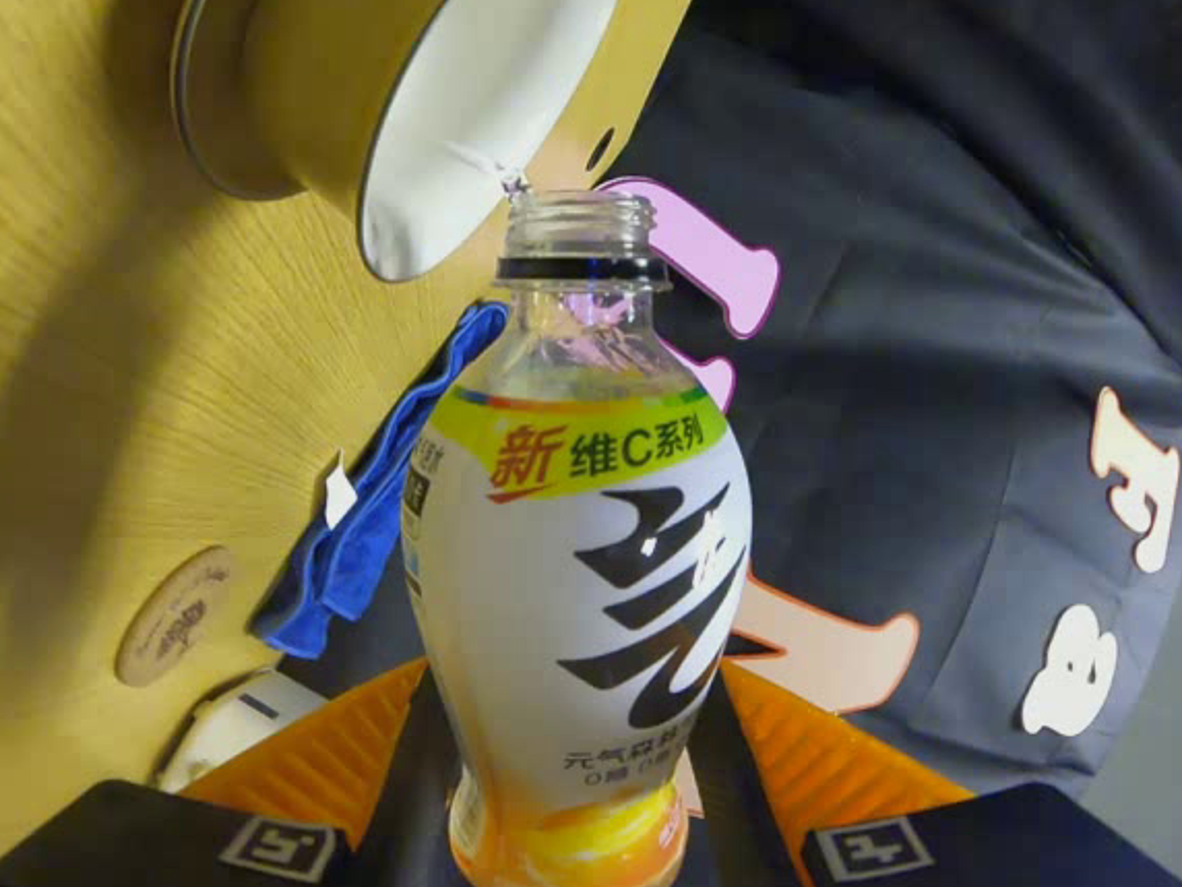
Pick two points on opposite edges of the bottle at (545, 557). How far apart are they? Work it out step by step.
Physical size ≈ 5.1 cm
Edge pixels: (403, 557), (747, 557)
Size in the image = 747 − 403 = 344 px
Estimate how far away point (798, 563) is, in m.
0.744
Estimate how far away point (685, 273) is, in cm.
81.7
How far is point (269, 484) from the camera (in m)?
0.340
